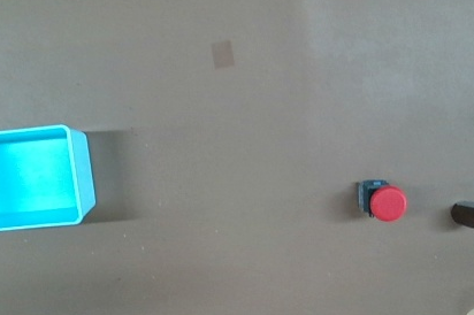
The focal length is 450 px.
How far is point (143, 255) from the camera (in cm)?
56.4
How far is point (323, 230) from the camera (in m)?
0.56
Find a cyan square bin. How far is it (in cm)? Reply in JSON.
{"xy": [20, 178], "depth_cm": 55.3}
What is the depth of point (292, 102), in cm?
53.3
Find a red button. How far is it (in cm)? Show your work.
Pixel: (388, 204)
Edges: (375, 191), (401, 216)
Size in pixels = √((401 - 375)² + (216 - 191)²) = 36 px
True size ≈ 3.9 cm
Depth = focal length × true size / size in pixels = 450 × 3.9 / 36 = 48.8 cm
